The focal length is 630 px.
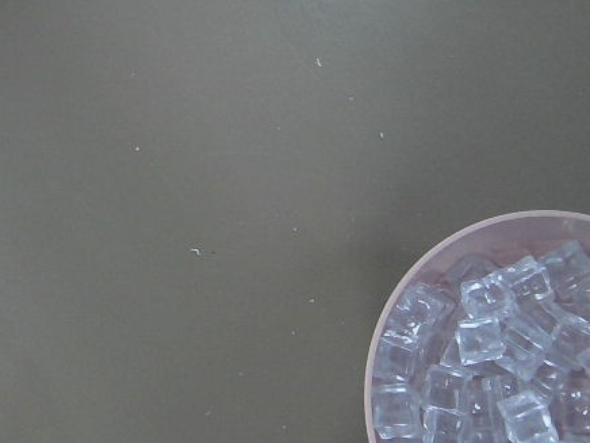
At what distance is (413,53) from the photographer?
0.470 m

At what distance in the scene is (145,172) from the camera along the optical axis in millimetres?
442

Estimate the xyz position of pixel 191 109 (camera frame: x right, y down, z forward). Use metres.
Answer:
(-0.076, -0.082, 0.453)

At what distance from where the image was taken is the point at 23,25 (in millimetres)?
462

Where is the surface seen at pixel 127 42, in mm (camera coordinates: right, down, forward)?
(-126, -135, 463)

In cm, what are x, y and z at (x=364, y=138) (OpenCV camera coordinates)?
(5.0, -5.9, 45.4)

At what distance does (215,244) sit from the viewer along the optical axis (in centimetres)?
43.3

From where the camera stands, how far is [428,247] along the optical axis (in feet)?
1.445

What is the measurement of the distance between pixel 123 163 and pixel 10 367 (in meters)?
0.158

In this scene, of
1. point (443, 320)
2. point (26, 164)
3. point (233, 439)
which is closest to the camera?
point (443, 320)

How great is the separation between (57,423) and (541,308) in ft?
1.009

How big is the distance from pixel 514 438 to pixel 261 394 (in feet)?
0.498

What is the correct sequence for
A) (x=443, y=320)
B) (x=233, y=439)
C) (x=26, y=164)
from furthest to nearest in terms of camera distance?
(x=26, y=164) > (x=233, y=439) > (x=443, y=320)

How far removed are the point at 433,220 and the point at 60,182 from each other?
26.4 centimetres

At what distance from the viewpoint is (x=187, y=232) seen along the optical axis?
0.434m

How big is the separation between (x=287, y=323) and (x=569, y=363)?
169mm

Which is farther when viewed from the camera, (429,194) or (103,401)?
(429,194)

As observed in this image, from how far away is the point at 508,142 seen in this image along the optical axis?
458 mm

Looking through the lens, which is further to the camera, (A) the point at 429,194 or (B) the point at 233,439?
(A) the point at 429,194

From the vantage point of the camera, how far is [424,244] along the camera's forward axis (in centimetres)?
44.1

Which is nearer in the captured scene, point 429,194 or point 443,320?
point 443,320

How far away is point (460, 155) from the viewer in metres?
0.455

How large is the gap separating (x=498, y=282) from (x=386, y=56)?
19.1 centimetres
